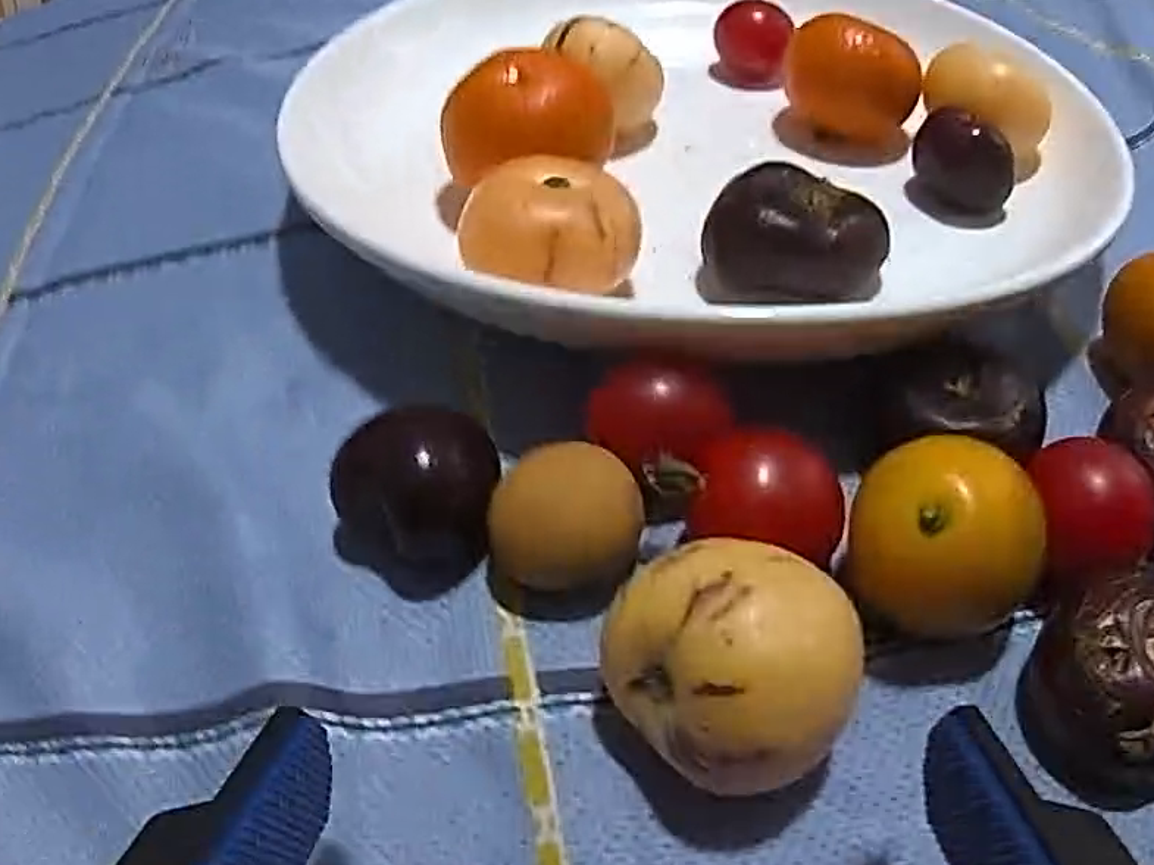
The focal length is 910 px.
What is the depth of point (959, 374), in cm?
18.4
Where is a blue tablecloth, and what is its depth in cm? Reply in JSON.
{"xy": [52, 343], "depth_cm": 23.1}
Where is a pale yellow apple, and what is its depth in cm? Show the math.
Pixel: (735, 667)
Endpoints: (643, 566), (830, 753)
Span in pixels = sqrt((830 - 643)^2 + (753 - 566)^2) = 264 px
Physical span: about 4.0 cm
Distance = focal length * physical span / span in pixels = 910 * 4.0 / 264 = 13.8 cm
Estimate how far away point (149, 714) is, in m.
0.154
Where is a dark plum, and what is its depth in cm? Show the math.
Pixel: (415, 483)
Endpoints: (415, 406), (415, 568)
Span in pixels = 568 - 406 = 162 px
Physical span: about 3.1 cm
Distance = focal length * physical span / span in pixels = 910 * 3.1 / 162 = 17.4 cm
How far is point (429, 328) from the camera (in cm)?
22.7
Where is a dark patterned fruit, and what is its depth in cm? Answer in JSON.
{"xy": [1132, 674], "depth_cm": 13.6}
